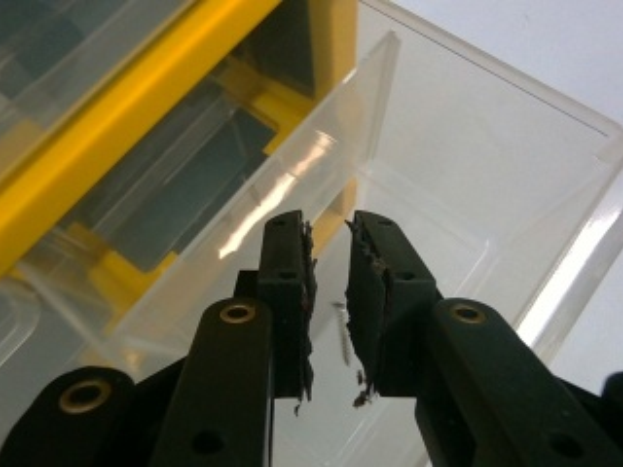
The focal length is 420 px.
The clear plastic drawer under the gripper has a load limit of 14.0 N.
Operator: Tell me how far it is between the spot at column 559, row 207 and the drawer at column 497, row 195. Give it in cm. Roughly is fine.
Robot: 3
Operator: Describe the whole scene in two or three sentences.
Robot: A black two-fingered gripper with ragged, worn inner edges reaches over a clear plastic drawer that holds a small screw and some dark bits. To the left is a yellow frame with more clear plastic parts. A pale, plain surface shows at the upper right.
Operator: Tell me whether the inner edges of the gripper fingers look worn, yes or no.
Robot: Yes, they look ragged.
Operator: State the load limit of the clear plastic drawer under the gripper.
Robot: The load limit of the clear plastic drawer is 14.0 N.
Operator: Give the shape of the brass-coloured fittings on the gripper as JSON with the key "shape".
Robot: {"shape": "round"}
